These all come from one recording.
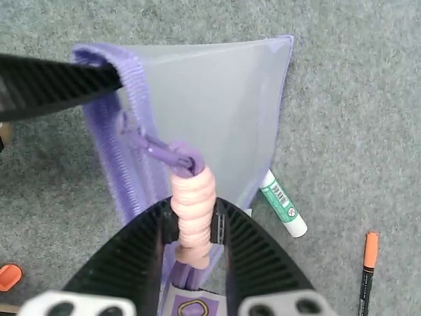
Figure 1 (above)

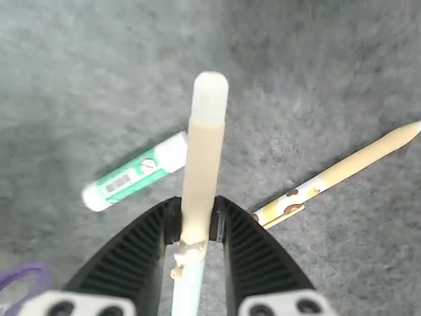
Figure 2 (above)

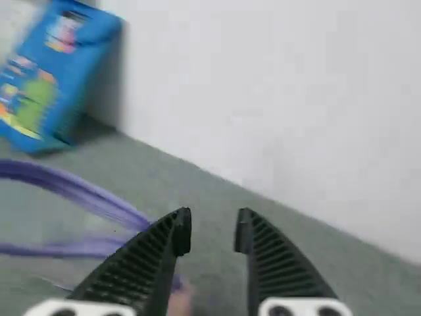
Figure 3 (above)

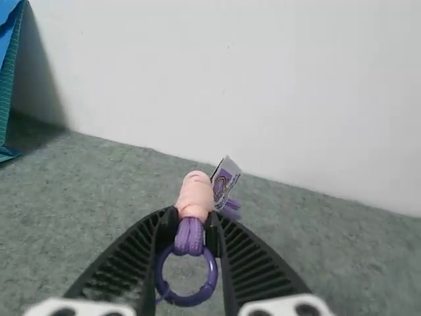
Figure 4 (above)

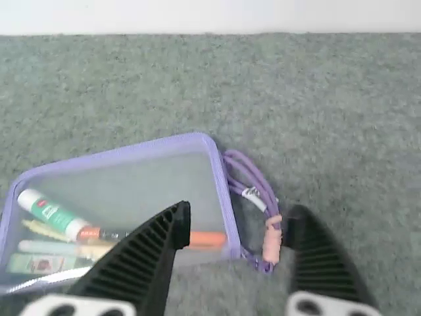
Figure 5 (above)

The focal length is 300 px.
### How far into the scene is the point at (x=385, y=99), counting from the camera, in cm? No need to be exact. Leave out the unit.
33

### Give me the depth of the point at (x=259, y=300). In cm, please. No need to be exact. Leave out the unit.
26

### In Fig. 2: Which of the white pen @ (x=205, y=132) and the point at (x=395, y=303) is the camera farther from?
point at (x=395, y=303)

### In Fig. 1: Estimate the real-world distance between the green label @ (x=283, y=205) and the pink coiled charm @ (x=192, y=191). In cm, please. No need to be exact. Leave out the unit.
22

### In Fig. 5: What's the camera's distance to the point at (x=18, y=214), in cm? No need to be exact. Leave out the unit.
31

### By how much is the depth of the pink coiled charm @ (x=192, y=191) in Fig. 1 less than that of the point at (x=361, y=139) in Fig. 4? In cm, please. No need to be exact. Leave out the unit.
22

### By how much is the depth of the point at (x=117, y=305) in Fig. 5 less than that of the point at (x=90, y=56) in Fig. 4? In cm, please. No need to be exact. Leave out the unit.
32

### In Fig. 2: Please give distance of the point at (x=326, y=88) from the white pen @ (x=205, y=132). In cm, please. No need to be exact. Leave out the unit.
11

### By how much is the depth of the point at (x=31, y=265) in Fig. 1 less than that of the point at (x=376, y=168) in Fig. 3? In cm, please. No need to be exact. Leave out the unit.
10

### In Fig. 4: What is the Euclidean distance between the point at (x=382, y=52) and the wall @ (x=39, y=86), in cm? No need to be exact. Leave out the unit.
47

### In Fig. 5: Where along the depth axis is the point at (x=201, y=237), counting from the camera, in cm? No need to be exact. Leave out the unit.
28

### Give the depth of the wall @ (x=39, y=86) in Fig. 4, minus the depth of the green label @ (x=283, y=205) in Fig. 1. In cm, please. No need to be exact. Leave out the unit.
15

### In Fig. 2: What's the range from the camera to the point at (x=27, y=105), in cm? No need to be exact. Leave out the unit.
22

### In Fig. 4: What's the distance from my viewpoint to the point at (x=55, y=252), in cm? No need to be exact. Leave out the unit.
34

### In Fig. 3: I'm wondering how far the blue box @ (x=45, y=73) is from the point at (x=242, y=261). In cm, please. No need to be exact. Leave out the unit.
40

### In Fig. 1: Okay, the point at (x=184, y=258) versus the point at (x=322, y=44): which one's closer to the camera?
point at (x=184, y=258)

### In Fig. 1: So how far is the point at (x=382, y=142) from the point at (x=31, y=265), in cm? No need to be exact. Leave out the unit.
40

